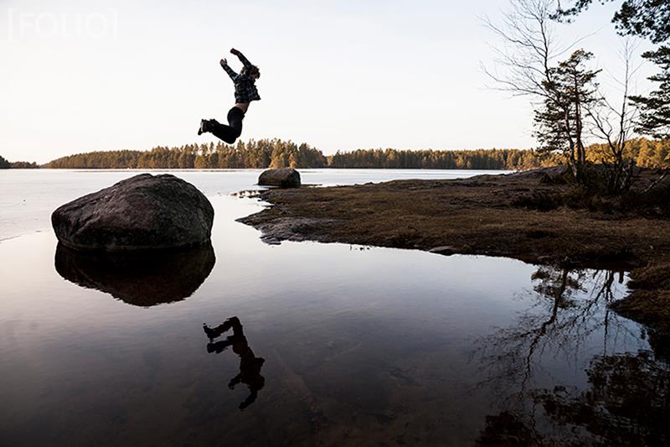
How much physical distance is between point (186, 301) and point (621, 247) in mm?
9777

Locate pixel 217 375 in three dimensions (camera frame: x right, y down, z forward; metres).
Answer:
(-1.20, 1.55, 4.18)

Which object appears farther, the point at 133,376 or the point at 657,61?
the point at 657,61

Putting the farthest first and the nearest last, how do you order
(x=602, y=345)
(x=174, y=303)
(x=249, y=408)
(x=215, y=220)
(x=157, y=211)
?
(x=215, y=220)
(x=157, y=211)
(x=174, y=303)
(x=602, y=345)
(x=249, y=408)

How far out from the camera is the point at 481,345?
4.95 metres

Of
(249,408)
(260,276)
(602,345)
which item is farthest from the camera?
(260,276)

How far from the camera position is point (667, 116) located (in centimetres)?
2189

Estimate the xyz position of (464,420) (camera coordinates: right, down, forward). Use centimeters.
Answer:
(108, 164, 340)

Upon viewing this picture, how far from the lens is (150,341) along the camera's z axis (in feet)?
16.5

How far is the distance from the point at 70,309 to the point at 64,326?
0.80 metres

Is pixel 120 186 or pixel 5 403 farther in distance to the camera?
pixel 120 186

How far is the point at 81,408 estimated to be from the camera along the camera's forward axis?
3.59 meters

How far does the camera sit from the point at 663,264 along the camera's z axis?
7.67 m

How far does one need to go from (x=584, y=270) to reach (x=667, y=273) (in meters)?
1.44

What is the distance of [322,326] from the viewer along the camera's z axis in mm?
5512

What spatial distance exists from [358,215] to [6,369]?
13.8m

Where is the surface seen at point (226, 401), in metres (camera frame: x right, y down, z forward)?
(-0.97, 1.60, 3.68)

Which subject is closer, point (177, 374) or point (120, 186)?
point (177, 374)

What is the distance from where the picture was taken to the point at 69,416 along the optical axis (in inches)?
137

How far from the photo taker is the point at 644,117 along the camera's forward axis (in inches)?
789

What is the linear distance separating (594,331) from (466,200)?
16620mm

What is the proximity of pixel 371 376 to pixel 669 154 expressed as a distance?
3316 centimetres

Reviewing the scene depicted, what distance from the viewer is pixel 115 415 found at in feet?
11.4
